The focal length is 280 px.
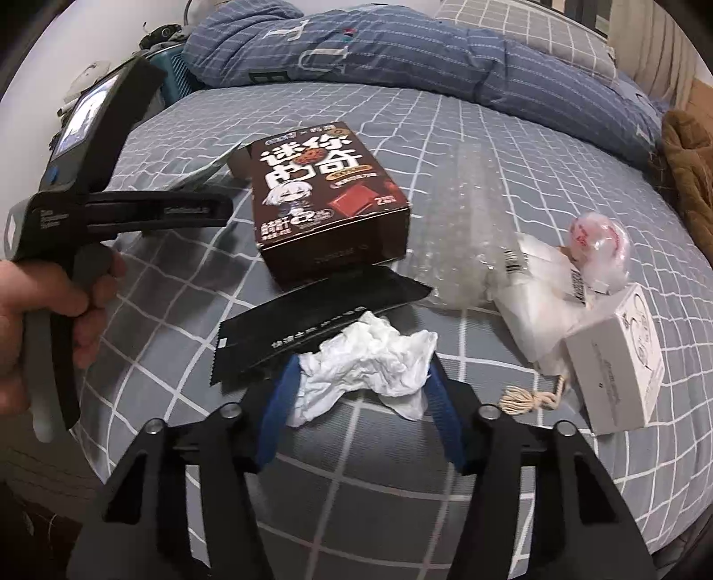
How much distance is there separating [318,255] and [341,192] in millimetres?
41

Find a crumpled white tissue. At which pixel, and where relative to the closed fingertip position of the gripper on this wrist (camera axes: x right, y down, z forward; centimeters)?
(370, 362), offset (0.2, -0.6, -1.5)

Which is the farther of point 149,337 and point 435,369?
point 149,337

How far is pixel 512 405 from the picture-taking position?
0.116m

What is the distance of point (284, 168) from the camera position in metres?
0.177

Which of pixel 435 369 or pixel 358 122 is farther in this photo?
pixel 358 122

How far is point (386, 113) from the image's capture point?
0.404 m

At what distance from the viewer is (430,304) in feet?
0.534

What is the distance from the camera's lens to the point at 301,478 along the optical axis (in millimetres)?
98

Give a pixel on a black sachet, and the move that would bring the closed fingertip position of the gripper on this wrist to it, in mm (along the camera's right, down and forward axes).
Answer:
(312, 312), offset (-27, -25, 12)

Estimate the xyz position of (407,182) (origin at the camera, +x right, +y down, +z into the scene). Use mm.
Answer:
(42, -102, 242)

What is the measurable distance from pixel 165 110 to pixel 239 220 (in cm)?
87.2

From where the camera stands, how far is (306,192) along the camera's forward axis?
0.159 meters

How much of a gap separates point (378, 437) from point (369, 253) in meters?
0.105

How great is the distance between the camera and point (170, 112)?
1.833 ft

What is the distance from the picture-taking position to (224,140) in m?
0.330

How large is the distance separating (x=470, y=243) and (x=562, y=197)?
24.3cm

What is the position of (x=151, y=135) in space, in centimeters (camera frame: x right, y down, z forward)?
(-50.4, -37.1, 42.8)

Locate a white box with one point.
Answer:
[620, 362]
